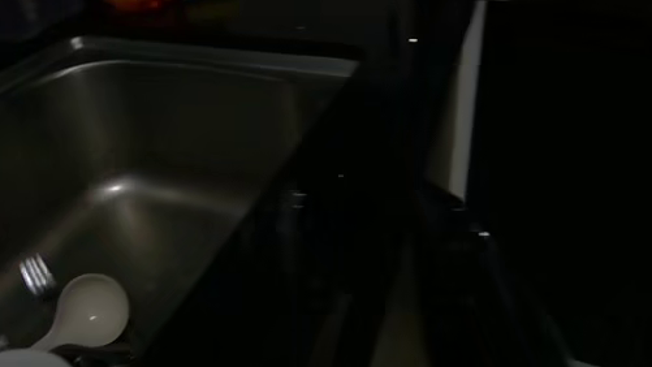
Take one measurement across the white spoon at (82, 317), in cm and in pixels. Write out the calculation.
True size ≈ 6.7 cm
Endpoints: (56, 304), (117, 336)
Apparent size = √((117 − 56)² + (336 − 304)²) = 69 px
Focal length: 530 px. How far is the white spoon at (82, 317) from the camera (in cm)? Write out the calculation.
Depth = focal length × true size ÷ apparent size = 530 × 6.7 ÷ 69 = 51.5 cm
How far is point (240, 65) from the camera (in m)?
0.571
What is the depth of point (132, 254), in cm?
59.6
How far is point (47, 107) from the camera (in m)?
0.583
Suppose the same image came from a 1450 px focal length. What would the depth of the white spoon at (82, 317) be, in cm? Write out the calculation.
Depth = focal length × true size ÷ apparent size = 1450 × 6.7 ÷ 69 = 140.8 cm
